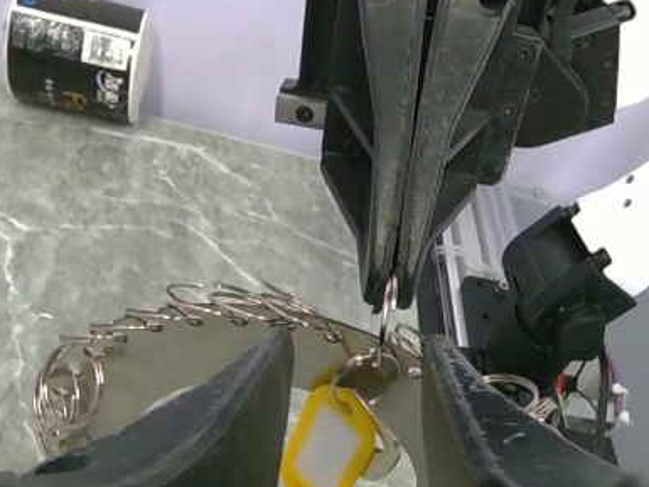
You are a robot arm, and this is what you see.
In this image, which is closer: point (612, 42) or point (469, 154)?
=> point (469, 154)
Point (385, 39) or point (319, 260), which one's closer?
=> point (385, 39)
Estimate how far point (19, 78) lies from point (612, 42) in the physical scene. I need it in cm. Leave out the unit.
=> 48.9
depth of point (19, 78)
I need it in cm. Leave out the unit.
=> 58.3
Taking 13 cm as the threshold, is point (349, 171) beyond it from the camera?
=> yes
